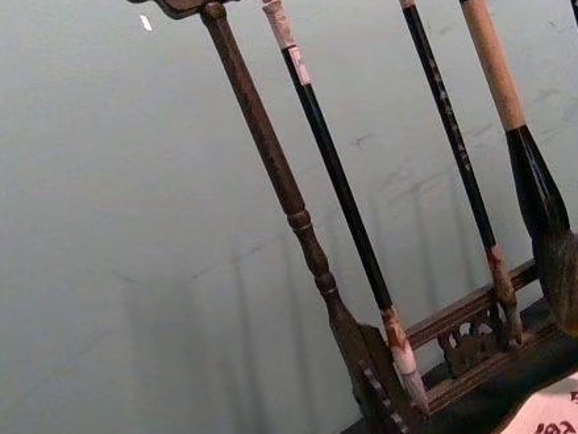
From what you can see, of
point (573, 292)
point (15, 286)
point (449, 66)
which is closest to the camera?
point (573, 292)

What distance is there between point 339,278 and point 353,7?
0.688ft

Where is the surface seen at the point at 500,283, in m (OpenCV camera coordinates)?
(0.124, 0.039, 0.302)

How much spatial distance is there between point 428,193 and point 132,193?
238 mm

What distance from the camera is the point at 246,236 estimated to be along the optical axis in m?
0.391

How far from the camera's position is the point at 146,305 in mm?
367

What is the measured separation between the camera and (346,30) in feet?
1.335

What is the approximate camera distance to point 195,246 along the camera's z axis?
37.7cm

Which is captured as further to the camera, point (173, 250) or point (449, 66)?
point (449, 66)

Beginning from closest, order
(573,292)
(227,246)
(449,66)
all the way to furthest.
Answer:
(573,292) < (227,246) < (449,66)

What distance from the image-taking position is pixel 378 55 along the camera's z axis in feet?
1.372

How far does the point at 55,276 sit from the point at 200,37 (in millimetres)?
192

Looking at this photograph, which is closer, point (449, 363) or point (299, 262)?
point (449, 363)

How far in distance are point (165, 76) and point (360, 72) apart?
150mm

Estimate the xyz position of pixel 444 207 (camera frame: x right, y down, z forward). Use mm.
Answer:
(131, -8, 440)

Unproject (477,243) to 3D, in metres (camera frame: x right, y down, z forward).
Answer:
(0.162, 0.023, 0.445)

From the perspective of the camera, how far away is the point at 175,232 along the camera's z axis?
1.221 feet

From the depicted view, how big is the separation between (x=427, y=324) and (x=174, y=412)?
0.652ft

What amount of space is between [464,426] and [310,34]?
0.292 meters

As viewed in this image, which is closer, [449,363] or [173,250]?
[449,363]

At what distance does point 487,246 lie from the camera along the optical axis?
31.3cm

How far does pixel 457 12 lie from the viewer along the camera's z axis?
0.437 meters

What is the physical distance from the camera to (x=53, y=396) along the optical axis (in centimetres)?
34.7
